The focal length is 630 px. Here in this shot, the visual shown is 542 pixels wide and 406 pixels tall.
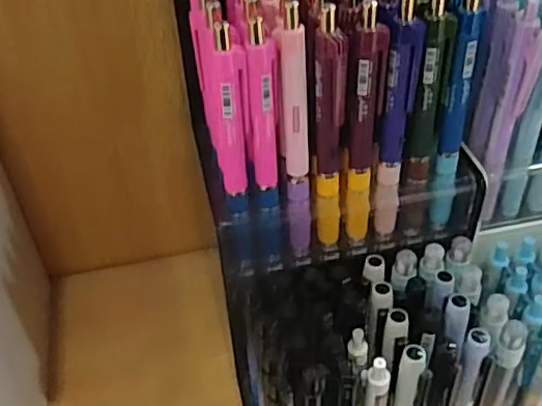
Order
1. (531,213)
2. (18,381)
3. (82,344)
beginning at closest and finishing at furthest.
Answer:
(531,213)
(18,381)
(82,344)

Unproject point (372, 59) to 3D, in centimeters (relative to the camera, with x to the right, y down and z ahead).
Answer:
(4.4, -6.2, 27.5)

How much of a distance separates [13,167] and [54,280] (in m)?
0.126

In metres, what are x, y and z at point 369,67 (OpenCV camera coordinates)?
(0.043, -0.059, 0.277)

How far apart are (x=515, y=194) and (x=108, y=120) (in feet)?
0.960

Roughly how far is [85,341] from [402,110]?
0.346 metres

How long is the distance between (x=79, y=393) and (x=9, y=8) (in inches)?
11.17

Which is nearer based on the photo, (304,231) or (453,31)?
(453,31)

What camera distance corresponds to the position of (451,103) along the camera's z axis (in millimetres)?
303

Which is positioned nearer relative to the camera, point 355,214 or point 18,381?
point 355,214

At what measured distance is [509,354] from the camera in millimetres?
302

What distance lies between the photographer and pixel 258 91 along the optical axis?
0.274 metres

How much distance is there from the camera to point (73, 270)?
21.87 inches

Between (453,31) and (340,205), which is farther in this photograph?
(340,205)

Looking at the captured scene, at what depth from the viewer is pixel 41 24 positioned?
413 millimetres

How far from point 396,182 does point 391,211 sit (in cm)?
2.0

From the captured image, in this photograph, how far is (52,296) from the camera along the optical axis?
0.546m

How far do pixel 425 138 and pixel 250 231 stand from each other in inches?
3.93

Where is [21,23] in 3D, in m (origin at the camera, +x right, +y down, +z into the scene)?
(-0.165, -0.119, 0.410)

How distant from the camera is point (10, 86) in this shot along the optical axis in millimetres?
437

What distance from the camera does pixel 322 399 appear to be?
298 millimetres

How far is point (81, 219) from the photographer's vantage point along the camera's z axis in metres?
0.528

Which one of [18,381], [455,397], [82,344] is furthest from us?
[82,344]
